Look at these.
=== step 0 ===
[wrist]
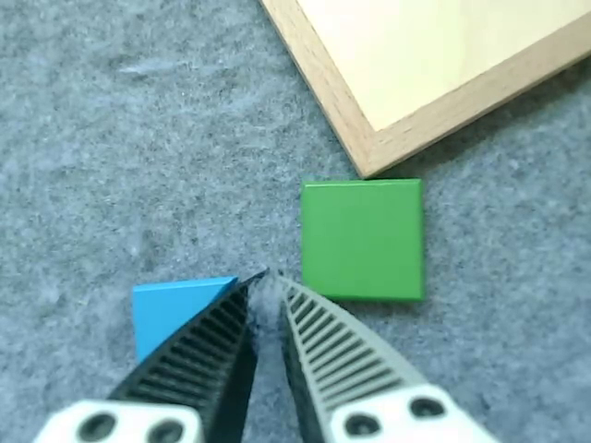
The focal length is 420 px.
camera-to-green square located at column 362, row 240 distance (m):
0.120
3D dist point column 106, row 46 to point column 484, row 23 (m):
0.125
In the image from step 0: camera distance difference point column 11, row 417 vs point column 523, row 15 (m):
0.025
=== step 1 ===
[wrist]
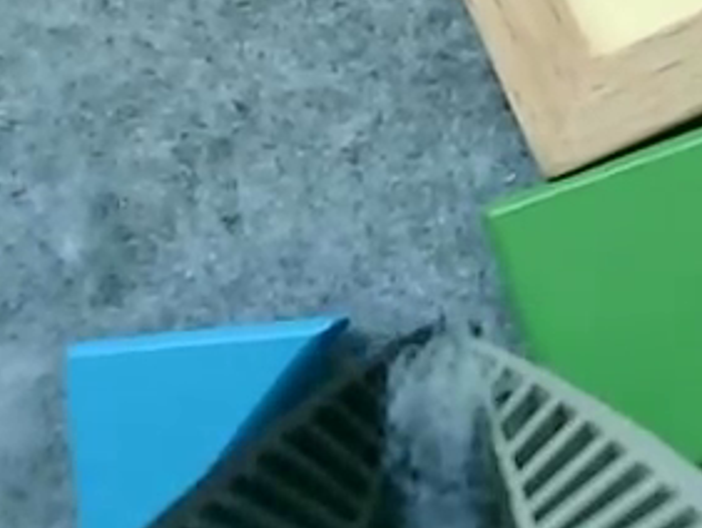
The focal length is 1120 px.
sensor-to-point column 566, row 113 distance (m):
0.123
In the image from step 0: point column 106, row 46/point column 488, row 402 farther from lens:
point column 106, row 46
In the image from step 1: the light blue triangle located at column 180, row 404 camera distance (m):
0.134
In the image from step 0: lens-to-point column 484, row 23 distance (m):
0.124
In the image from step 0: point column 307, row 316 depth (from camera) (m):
0.106
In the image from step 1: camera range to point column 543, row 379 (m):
0.116
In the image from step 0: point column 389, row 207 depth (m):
0.120
